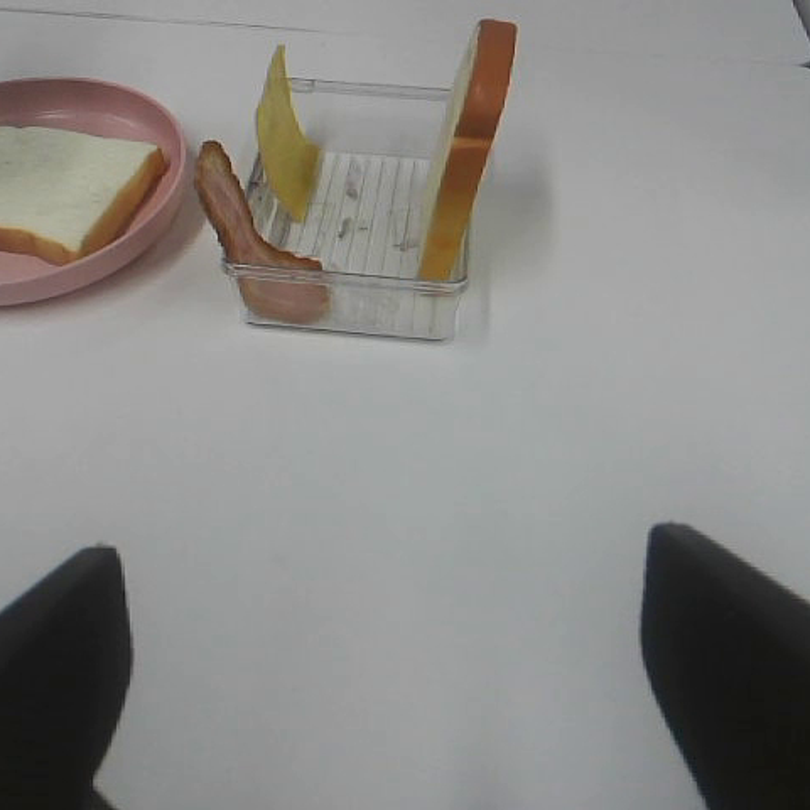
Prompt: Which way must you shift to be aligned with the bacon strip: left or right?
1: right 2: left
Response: 2

